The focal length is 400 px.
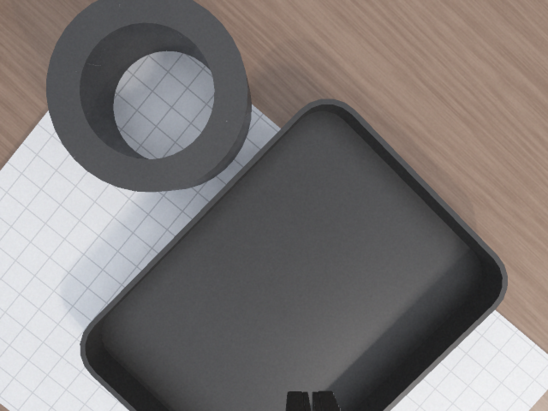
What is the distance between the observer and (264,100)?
0.900ft

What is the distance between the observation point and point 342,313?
0.910ft

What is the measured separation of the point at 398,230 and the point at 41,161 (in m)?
0.251

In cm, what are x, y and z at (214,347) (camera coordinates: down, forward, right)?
(10.0, 27.8, -4.2)

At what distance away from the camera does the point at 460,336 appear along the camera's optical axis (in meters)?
0.254

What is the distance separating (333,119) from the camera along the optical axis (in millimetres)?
269

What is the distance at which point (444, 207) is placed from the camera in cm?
24.9

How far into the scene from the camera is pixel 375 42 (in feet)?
0.894

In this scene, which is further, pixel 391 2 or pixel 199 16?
pixel 391 2

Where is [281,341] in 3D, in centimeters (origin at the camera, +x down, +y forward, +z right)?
(9.6, 27.8, 0.5)

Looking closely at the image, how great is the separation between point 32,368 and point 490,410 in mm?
330

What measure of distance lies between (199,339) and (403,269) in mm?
152

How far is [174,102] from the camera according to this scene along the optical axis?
0.889ft

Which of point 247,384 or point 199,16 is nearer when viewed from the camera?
point 199,16

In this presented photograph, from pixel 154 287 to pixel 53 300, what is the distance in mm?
73

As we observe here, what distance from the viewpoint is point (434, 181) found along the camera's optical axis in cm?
27.8
